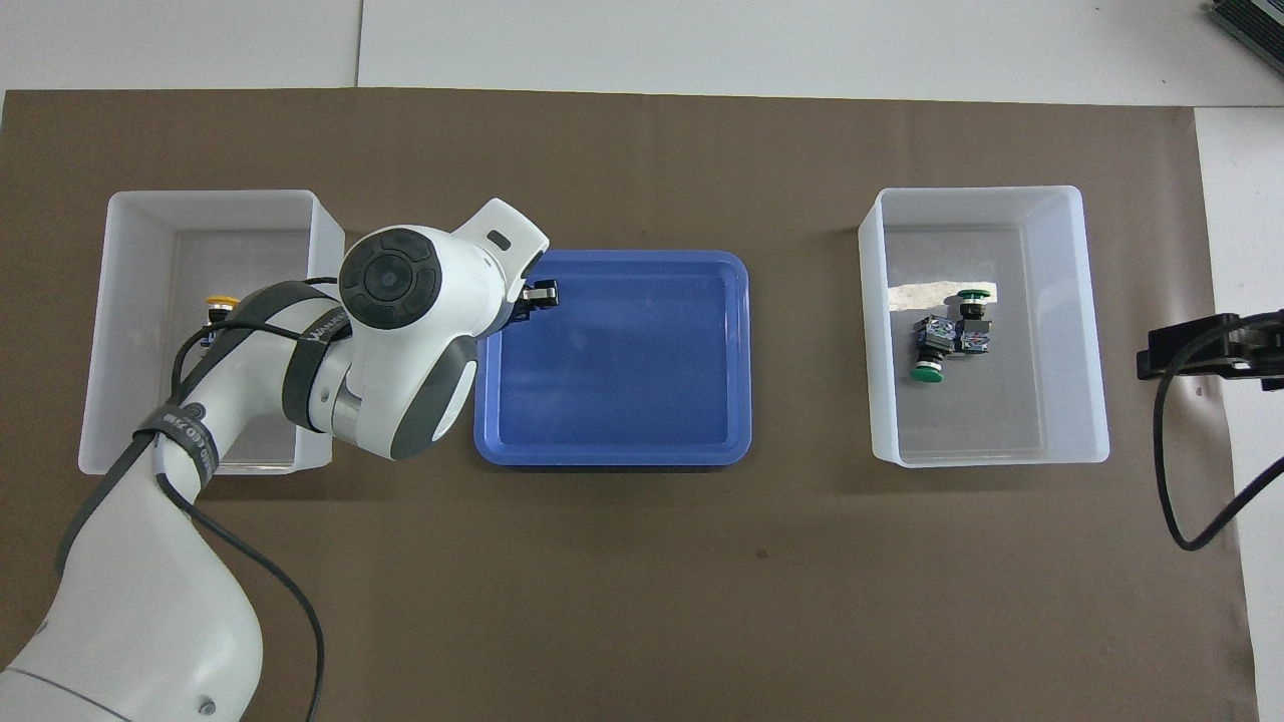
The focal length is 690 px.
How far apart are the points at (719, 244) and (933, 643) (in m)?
0.562
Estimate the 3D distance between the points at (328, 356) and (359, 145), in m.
0.526
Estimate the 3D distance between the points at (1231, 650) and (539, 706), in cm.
84.8
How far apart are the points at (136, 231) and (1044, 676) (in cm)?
123.5
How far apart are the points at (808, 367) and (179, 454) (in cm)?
68.0
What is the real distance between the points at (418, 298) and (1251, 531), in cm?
102.4
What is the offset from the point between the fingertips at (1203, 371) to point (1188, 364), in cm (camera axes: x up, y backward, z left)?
0.6, 7.1, 6.8
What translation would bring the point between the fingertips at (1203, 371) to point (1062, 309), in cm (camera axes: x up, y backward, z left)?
7.3, -35.1, -11.1
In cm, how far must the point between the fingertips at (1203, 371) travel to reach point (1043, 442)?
37.8
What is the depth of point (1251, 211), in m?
0.913
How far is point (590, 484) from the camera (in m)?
0.858
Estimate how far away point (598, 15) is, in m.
0.949
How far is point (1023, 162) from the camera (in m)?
0.925
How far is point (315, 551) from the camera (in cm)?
82.9
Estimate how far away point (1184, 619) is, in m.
0.850
